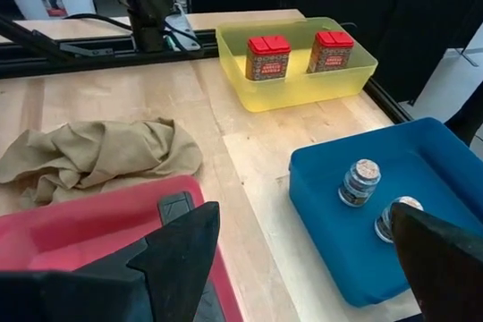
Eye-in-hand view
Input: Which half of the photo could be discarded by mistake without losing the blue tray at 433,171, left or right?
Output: left
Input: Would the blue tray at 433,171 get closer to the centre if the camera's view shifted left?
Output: no
